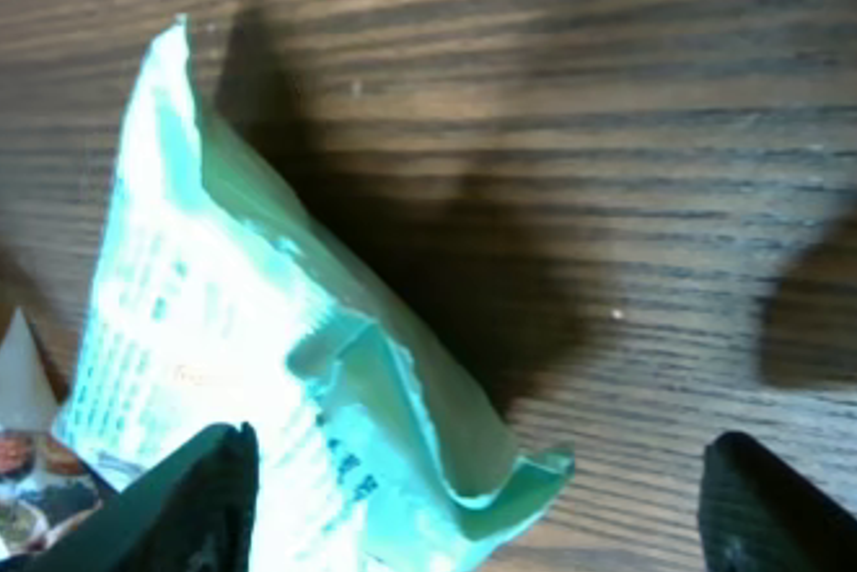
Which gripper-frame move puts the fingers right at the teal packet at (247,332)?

0.030 m to the left / 0.007 m up / 0.017 m forward

